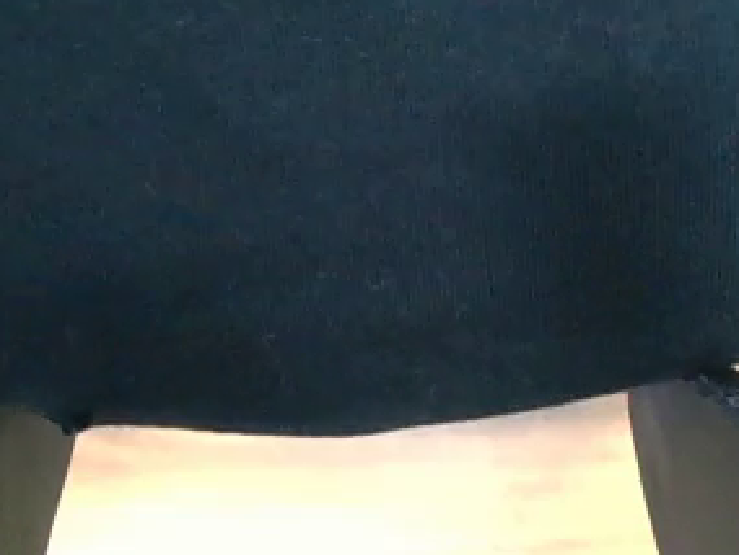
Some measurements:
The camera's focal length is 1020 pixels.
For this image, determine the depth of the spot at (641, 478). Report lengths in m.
Looks like 0.152 metres.
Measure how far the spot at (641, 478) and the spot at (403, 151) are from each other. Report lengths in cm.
approx 6.3 centimetres
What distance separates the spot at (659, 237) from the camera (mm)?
That's 129 millimetres.
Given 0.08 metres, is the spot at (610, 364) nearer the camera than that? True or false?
False
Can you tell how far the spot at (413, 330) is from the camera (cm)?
Roughly 13.6 centimetres from the viewpoint.
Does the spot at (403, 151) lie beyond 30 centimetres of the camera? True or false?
False
